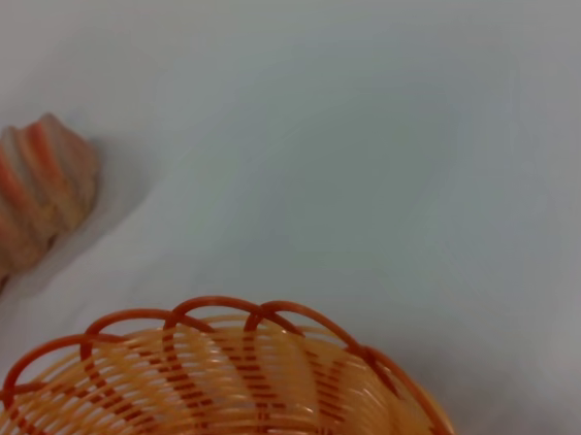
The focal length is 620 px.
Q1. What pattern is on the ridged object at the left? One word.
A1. Stripes

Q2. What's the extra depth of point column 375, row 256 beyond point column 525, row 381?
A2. I'd say 43 mm.

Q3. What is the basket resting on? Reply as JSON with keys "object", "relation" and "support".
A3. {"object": "basket", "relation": "on", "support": "white surface"}

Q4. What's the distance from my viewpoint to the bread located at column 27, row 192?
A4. I'd estimate 287 mm.

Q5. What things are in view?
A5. A woven basket and a ridged, orange-striped object are on a pale surface.

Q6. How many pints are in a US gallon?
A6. There are 8 pints in a US gallon.

